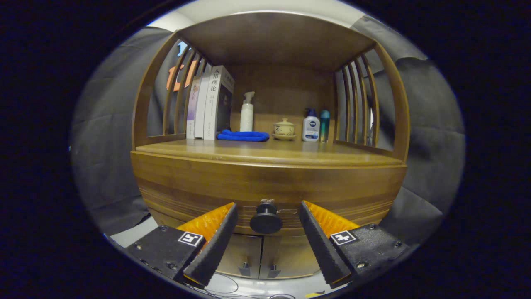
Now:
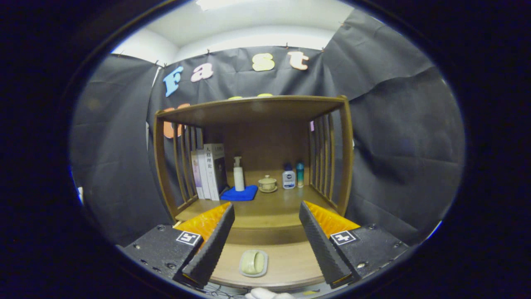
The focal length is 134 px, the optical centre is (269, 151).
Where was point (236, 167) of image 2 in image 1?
[246, 104]
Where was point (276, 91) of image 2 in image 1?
hidden
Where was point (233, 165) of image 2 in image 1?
[242, 103]
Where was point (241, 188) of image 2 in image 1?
[248, 129]
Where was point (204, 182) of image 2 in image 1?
[199, 112]
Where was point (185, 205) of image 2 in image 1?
[161, 137]
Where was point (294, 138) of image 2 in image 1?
[319, 84]
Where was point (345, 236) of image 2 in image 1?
on the gripper
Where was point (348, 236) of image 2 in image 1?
on the gripper
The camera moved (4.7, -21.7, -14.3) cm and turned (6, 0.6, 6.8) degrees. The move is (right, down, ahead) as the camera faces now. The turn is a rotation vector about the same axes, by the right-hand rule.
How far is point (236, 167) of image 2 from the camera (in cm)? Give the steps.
In image 1: (246, 104)
Lens distortion: too large to triangulate
Depth by eye ≈ 59.9 cm
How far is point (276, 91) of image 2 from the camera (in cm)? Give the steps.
In image 1: hidden, so can't triangulate
Depth by eye ≈ 97.5 cm
